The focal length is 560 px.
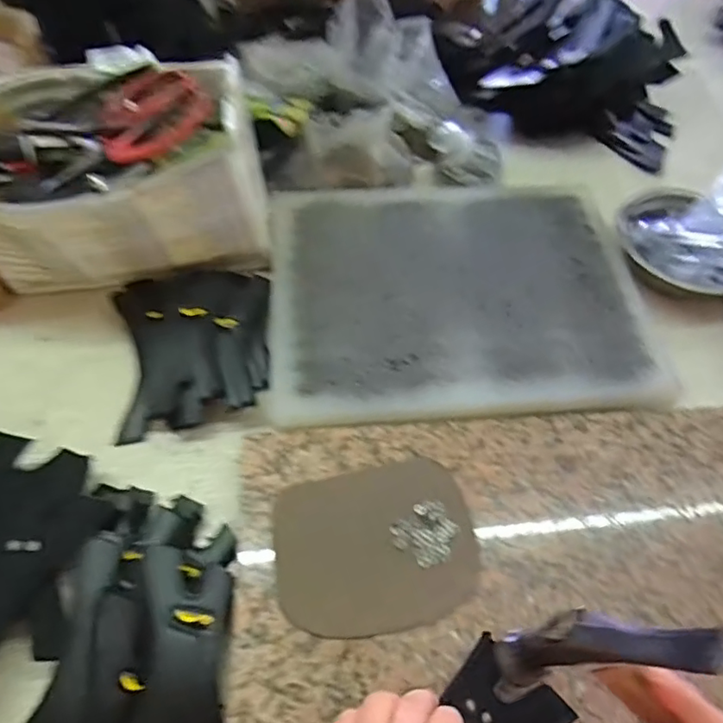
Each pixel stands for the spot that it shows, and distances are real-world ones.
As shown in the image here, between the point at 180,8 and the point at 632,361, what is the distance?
2.702 ft

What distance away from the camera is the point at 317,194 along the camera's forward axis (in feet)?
2.204

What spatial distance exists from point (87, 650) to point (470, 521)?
27.9cm

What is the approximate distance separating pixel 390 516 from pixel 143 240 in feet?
1.101

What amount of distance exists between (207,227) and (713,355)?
53.5 cm

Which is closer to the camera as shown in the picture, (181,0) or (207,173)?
(207,173)

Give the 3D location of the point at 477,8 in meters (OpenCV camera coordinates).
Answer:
(0.193, -0.579, 0.942)

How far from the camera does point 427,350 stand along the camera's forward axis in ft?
1.704

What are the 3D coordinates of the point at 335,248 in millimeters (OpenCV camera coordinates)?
(-27, -120, 603)

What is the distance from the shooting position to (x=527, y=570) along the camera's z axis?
404mm

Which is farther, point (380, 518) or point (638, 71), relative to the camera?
point (638, 71)

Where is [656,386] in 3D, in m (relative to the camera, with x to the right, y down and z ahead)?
(0.277, 0.024, 0.507)

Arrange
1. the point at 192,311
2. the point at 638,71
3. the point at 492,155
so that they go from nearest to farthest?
the point at 192,311 < the point at 492,155 < the point at 638,71

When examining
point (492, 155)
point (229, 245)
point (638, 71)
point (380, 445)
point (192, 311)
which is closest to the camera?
point (380, 445)

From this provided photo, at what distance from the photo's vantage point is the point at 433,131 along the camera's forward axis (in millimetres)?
691

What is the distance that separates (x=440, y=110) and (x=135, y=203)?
434mm

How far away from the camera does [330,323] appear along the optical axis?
536 mm

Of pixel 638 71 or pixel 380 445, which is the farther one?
pixel 638 71

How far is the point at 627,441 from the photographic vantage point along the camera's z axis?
18.63 inches

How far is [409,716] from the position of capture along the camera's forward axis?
0.939 ft

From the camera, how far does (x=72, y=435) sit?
0.505 meters

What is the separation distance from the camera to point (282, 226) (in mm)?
635

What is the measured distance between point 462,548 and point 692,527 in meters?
0.189
